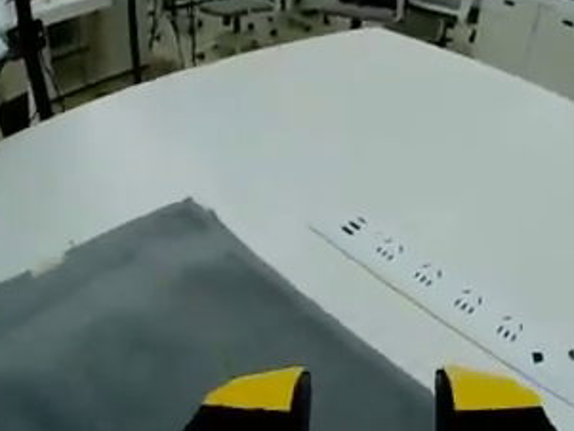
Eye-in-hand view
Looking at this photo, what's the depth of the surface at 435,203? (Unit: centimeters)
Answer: 39.7cm
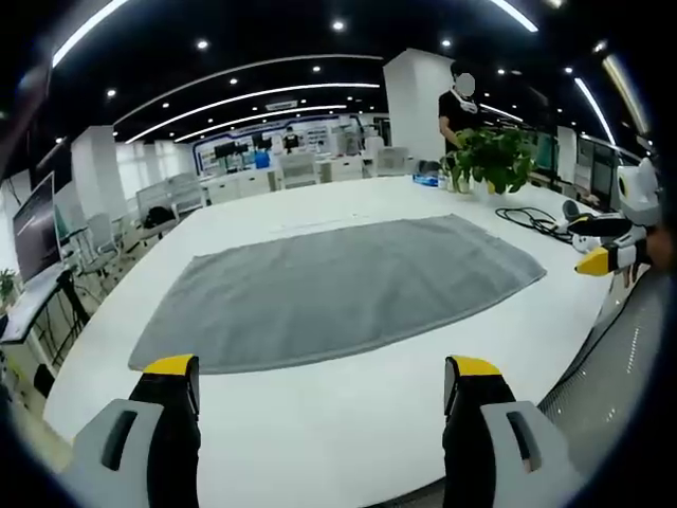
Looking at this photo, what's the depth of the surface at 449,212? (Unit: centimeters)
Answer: 60.1cm
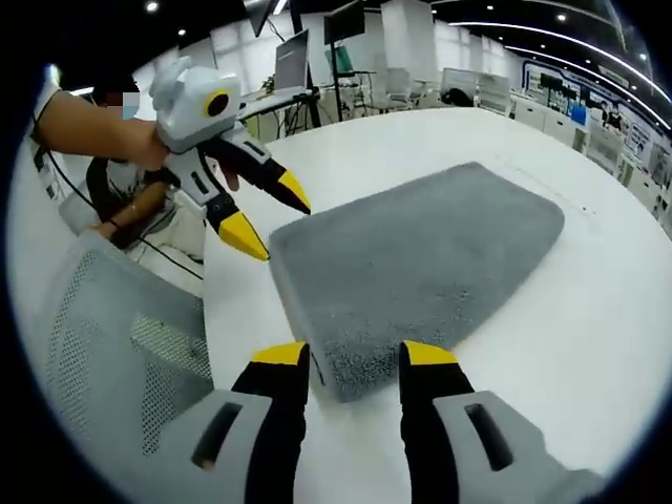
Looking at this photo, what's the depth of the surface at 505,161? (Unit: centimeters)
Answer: 36.4cm
